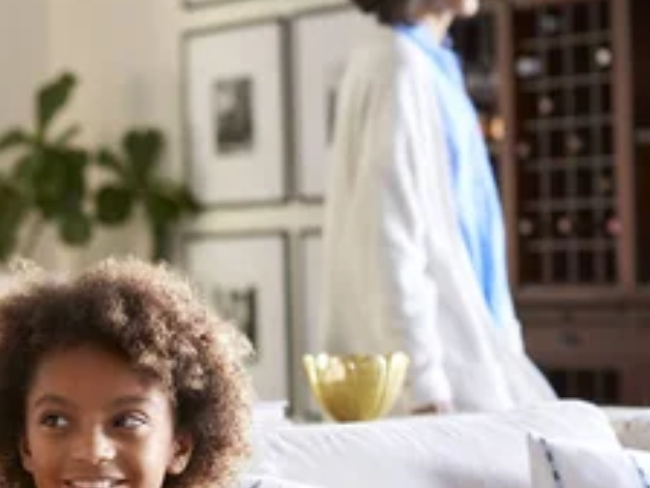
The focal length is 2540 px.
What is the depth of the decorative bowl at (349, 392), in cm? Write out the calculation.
Endpoints: (304, 366), (409, 366)
Physical size ≈ 14.5 cm
Apparent size = 409 - 304 = 105 px
Distance from the camera = focal length * physical size / apparent size = 2540 * 14.5 / 105 = 350.8 cm
